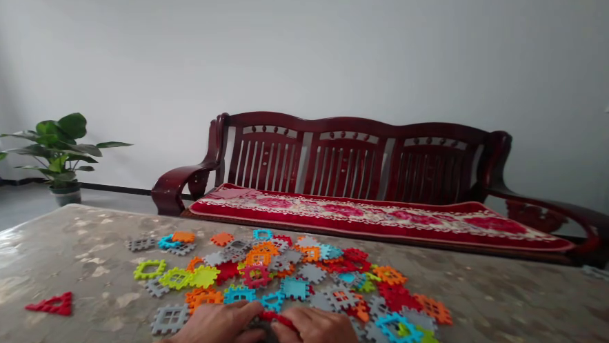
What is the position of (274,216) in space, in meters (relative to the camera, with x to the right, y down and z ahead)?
(-0.137, 0.261, 0.935)

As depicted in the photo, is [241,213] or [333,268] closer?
[333,268]

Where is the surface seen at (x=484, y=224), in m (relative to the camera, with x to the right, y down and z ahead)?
(0.883, 0.352, 1.259)

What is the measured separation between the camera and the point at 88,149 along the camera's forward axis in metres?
1.138

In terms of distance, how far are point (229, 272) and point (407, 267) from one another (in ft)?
1.388

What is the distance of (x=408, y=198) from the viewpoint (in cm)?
149.1

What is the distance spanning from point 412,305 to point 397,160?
3.843 feet

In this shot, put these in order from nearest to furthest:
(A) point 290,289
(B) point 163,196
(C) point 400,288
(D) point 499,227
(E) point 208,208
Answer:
(A) point 290,289
(C) point 400,288
(B) point 163,196
(E) point 208,208
(D) point 499,227

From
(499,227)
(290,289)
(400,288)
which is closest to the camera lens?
(290,289)

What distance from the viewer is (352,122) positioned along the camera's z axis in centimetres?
139.1

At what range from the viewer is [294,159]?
4.589 feet

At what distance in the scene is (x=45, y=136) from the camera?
113.0 cm

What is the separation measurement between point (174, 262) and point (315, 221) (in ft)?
1.950

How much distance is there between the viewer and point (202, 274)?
402mm

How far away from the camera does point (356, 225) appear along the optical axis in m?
0.969

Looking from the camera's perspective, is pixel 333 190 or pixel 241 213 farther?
pixel 333 190

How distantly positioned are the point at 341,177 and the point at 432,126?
26.35 inches

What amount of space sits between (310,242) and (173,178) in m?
0.705

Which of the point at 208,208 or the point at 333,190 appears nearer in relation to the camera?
the point at 208,208

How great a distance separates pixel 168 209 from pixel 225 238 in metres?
0.491

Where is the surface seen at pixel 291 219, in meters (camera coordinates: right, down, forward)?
(-0.061, 0.272, 0.924)

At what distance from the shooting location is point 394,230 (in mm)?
980

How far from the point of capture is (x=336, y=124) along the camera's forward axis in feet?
4.563
